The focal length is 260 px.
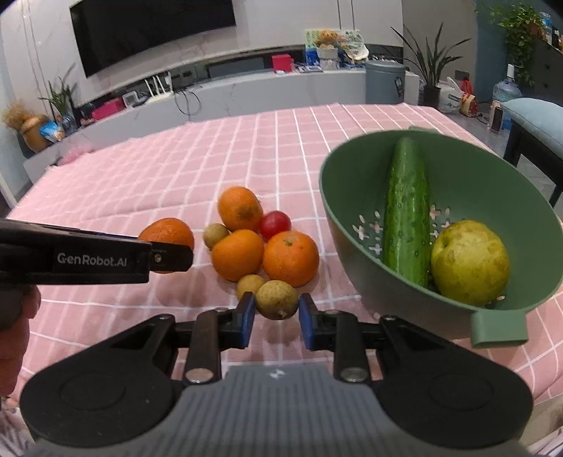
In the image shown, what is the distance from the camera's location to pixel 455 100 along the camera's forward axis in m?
1.521

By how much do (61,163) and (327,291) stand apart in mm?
2291

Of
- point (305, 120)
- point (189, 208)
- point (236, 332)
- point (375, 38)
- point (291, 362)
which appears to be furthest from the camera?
point (375, 38)

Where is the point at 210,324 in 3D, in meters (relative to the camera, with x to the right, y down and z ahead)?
(-0.025, 0.032, 0.088)

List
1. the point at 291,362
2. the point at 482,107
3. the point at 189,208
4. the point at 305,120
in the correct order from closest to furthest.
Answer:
1. the point at 291,362
2. the point at 189,208
3. the point at 305,120
4. the point at 482,107

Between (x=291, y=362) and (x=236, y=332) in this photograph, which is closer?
(x=236, y=332)

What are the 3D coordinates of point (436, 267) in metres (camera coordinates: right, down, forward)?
(0.109, 0.023, 0.160)

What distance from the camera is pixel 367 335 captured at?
0.088 m

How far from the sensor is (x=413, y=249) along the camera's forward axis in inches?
6.56

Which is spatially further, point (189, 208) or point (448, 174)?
point (189, 208)

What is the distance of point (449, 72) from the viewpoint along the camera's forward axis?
1.511 meters

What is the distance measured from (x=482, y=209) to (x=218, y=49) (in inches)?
75.02

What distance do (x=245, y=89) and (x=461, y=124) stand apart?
155.0 cm

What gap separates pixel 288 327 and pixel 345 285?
5.6cm

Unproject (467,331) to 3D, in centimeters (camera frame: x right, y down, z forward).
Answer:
(9.6, 5.0, 10.3)

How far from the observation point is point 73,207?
0.367 metres

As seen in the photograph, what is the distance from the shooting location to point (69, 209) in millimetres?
366

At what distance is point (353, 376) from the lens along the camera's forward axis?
5.5cm

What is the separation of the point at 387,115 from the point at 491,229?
0.372 meters

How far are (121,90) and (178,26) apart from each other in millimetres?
724

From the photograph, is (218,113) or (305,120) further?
(218,113)

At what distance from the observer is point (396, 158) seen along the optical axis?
20.6cm

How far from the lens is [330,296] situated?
196mm
